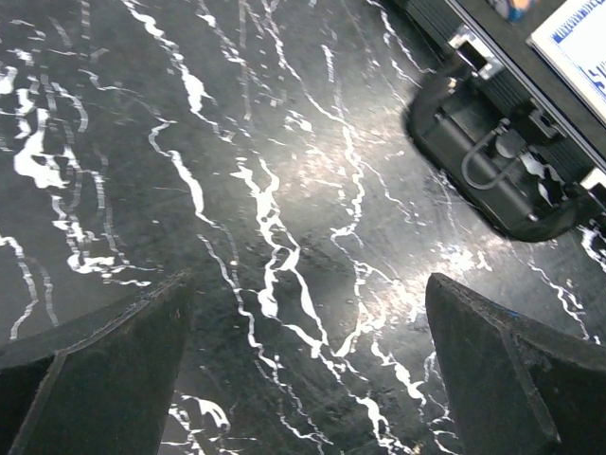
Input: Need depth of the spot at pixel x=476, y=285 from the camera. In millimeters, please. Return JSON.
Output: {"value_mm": 296}
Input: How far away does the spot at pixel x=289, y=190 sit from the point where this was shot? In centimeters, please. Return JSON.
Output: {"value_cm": 30}
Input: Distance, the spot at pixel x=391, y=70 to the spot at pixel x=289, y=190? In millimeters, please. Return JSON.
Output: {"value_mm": 115}
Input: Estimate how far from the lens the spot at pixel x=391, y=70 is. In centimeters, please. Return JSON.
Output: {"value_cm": 30}
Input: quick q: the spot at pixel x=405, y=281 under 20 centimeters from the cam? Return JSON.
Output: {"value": false}
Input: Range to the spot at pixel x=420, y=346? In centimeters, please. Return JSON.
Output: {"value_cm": 30}
